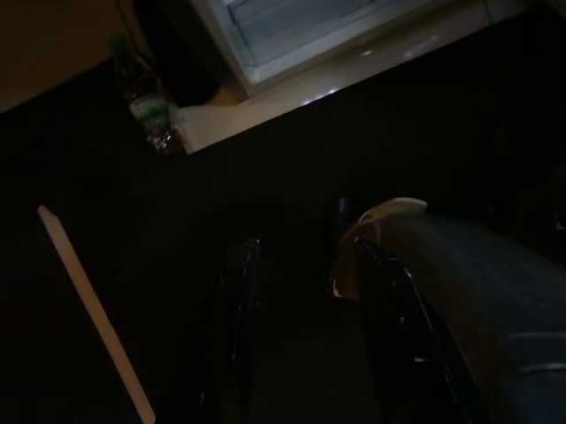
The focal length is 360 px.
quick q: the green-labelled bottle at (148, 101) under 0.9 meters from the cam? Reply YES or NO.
YES.
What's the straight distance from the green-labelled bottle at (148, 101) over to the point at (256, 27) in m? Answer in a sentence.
From the green-labelled bottle at (148, 101) to the point at (256, 27) it is 0.263 meters.
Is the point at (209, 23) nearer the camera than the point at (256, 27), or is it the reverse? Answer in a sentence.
Between the point at (209, 23) and the point at (256, 27), the one closer to the camera is the point at (209, 23).
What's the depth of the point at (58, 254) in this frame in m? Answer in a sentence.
The camera is separated from the point at (58, 254) by 0.743 meters.
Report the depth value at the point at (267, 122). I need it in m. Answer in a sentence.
The point at (267, 122) has a depth from the camera of 0.712 meters.
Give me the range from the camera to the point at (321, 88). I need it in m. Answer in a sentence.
The distance from the camera to the point at (321, 88) comes out to 0.704 meters.
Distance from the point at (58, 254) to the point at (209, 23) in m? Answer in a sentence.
The point at (209, 23) and the point at (58, 254) are 0.616 meters apart.
